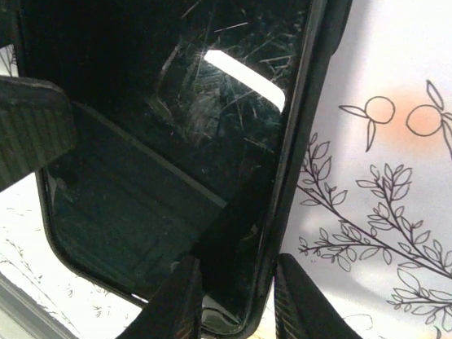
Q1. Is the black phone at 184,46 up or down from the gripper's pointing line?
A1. It's up.

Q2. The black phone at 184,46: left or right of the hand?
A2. For the black phone at 184,46, it's left.

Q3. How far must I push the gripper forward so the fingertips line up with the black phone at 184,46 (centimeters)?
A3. It's 0.9 centimeters.

